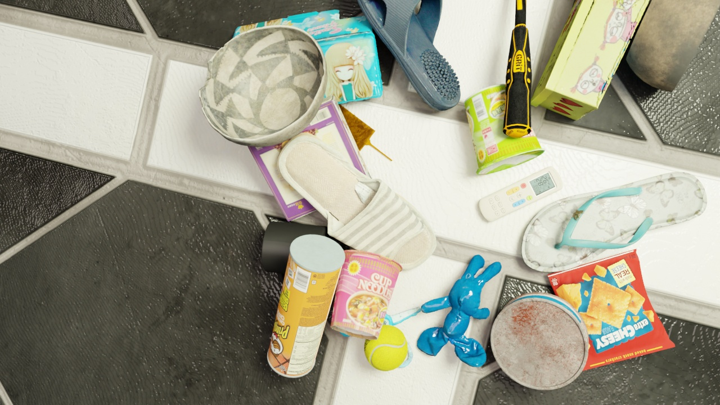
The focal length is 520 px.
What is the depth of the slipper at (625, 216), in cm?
73.4
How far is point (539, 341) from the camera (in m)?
0.719
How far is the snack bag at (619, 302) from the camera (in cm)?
74.5
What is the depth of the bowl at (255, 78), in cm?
70.3
